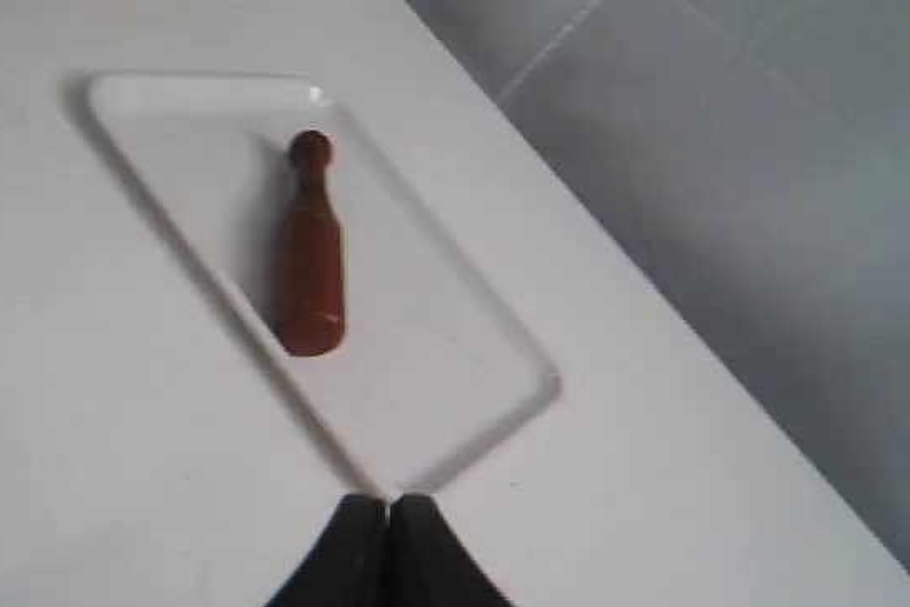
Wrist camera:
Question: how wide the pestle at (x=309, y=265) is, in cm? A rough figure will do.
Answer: 3 centimeters.

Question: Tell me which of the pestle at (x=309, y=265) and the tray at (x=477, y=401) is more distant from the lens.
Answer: The tray.

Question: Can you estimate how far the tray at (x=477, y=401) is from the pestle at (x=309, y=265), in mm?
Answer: 124 millimeters.

